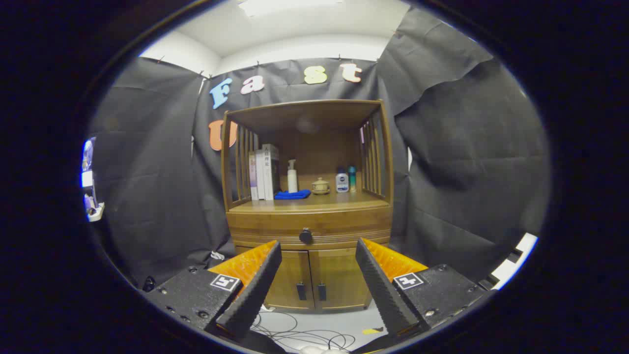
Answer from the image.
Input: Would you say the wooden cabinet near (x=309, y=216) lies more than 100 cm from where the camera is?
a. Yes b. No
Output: b
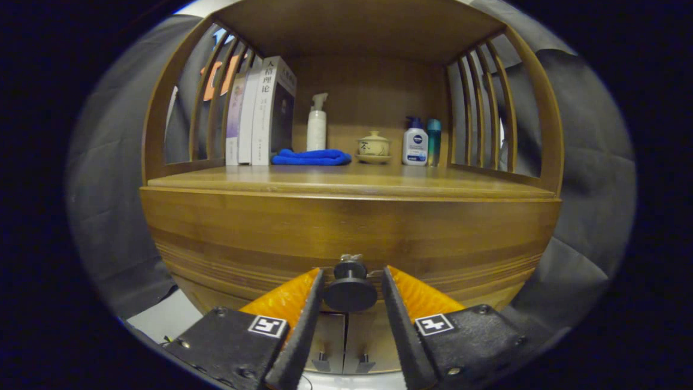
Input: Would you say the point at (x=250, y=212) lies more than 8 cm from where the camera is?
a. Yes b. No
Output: a
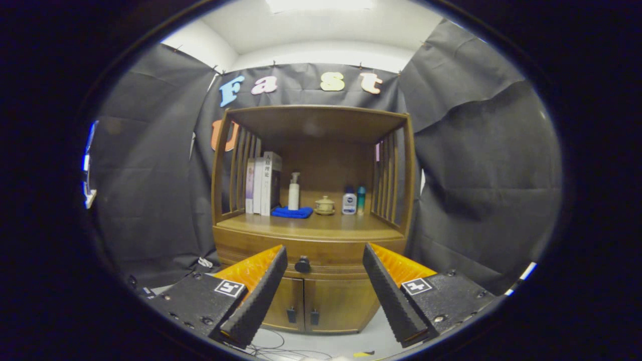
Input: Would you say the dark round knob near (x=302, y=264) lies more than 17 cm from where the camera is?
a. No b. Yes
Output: b
